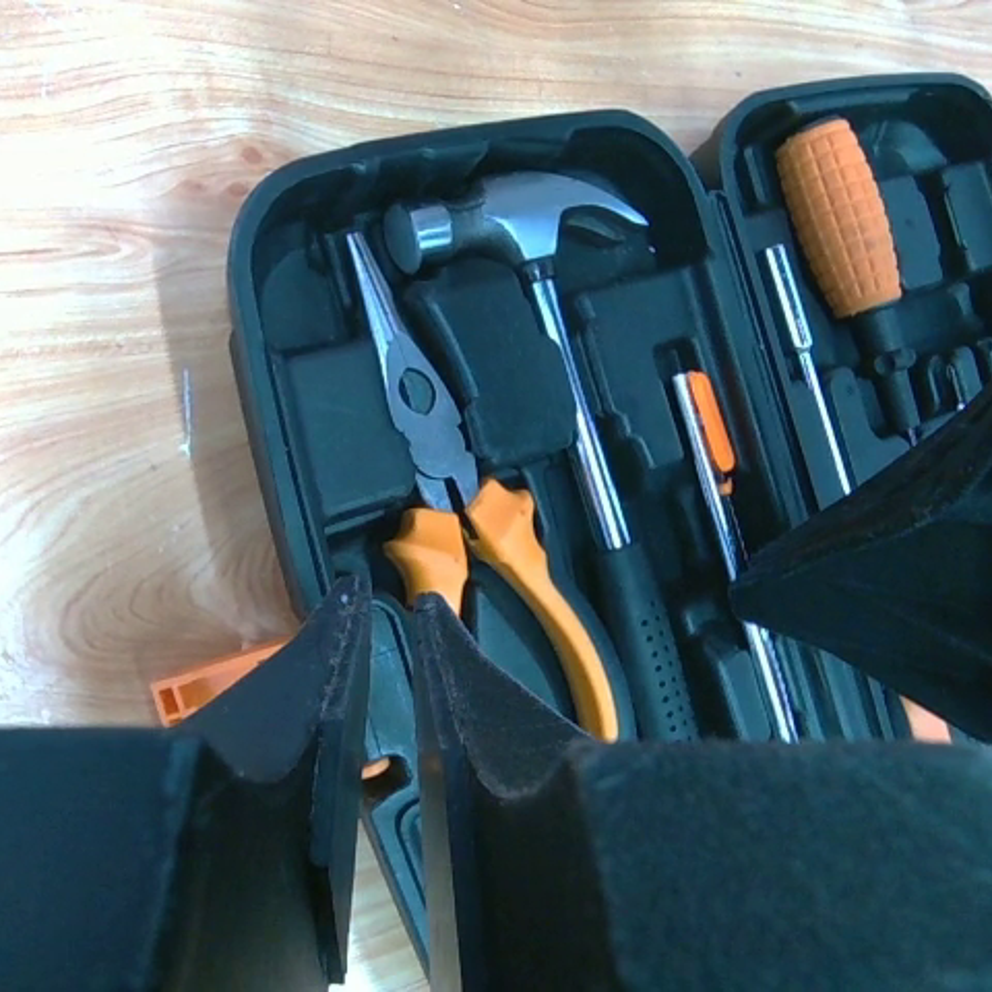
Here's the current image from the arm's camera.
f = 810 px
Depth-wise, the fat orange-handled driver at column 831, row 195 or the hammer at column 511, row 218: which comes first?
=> the hammer
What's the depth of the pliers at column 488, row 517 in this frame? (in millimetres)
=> ~203 mm
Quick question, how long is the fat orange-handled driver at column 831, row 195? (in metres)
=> ~0.103 m
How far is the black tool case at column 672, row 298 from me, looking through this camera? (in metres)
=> ~0.230 m
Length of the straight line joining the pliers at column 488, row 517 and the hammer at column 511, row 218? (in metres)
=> ~0.081 m
